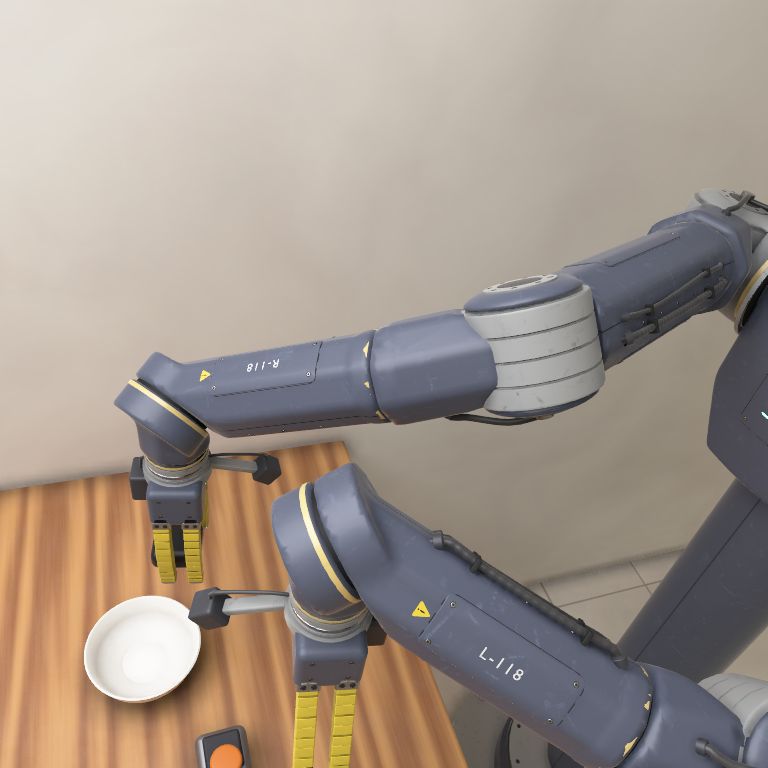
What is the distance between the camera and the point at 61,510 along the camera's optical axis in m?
1.12

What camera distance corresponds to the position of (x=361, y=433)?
1.31 metres

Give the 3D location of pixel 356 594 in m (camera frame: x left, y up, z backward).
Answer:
(0.018, -0.140, -0.476)

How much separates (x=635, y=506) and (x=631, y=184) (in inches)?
40.17

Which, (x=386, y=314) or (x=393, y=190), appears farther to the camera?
(x=386, y=314)

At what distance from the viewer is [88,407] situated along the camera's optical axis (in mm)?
1072

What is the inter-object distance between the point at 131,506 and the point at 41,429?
182mm

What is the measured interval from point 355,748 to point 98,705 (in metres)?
0.33

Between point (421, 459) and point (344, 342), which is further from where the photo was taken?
point (421, 459)

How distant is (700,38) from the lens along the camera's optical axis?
0.98 metres

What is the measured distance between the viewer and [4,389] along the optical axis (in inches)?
39.48

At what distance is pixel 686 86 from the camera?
1023 millimetres

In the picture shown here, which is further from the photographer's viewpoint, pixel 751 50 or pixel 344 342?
pixel 751 50

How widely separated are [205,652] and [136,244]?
55.7cm

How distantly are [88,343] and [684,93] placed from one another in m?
0.92

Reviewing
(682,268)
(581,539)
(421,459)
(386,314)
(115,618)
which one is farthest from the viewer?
(581,539)

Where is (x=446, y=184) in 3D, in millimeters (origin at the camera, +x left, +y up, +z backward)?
(-88, 281, -1006)

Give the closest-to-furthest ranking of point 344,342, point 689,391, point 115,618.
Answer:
1. point 344,342
2. point 115,618
3. point 689,391

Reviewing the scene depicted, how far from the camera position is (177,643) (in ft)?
3.19

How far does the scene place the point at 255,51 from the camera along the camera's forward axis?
2.641 ft

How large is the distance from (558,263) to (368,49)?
0.50 m

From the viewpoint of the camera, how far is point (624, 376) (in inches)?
57.38

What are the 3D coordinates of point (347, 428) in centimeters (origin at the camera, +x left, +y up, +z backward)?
(6.6, -8.1, -129.3)
